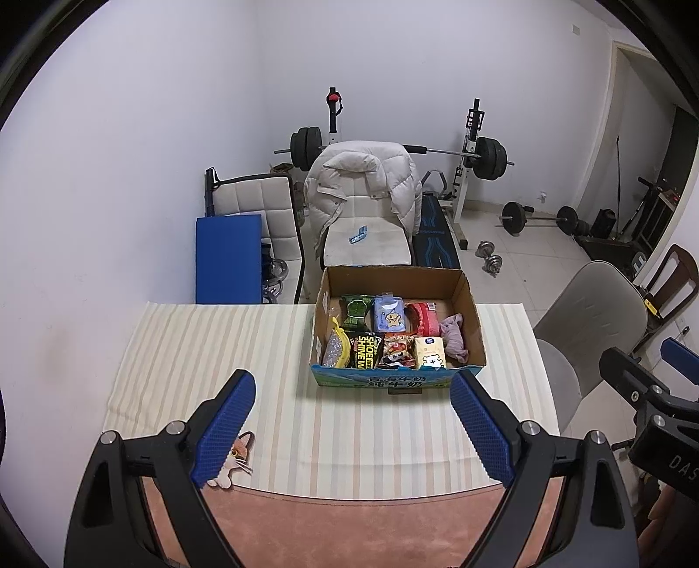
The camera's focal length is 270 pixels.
Which is the more distant of point (487, 123) and the striped cloth at (350, 428)?
Point (487, 123)

Which is the more distant of point (436, 116) and the white jacket at (402, 174)?
Point (436, 116)

Which is the more distant of point (423, 417) and point (354, 242)?
Point (354, 242)

Which is the more distant of point (343, 444) and point (271, 166)?
Point (271, 166)

Say the depth of point (267, 355).
Roughly 56.9 centimeters

How far apart, point to point, are point (271, 166) and the striped cloth at (350, 428)?
Roughly 180.8 centimeters

